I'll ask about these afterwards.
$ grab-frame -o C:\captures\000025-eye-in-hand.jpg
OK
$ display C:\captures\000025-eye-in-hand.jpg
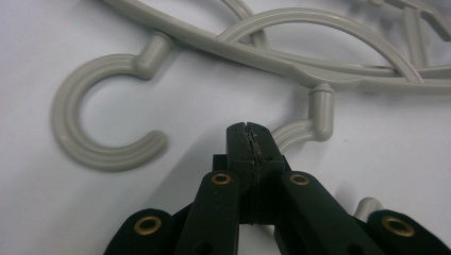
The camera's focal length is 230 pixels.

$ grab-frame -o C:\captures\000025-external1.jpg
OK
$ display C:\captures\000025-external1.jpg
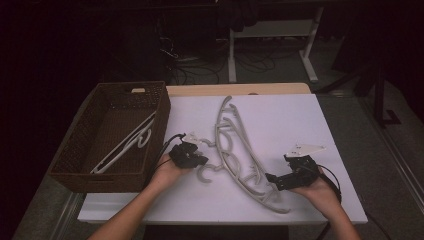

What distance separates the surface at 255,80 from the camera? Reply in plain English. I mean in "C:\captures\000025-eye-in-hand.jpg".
It's roughly 0.146 meters from the lens.
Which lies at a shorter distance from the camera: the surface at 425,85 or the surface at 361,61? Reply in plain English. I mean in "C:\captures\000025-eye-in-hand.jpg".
It looks like the surface at 425,85 is nearer.
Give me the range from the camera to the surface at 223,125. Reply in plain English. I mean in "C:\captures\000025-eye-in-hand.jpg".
Close to 0.132 meters.
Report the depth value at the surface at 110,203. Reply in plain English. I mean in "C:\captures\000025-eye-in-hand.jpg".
I'd estimate 0.111 meters.
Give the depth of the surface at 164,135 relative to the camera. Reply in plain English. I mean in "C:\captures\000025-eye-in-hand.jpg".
0.125 meters, roughly.
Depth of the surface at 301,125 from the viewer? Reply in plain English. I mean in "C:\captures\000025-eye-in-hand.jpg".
It's roughly 0.119 meters from the lens.
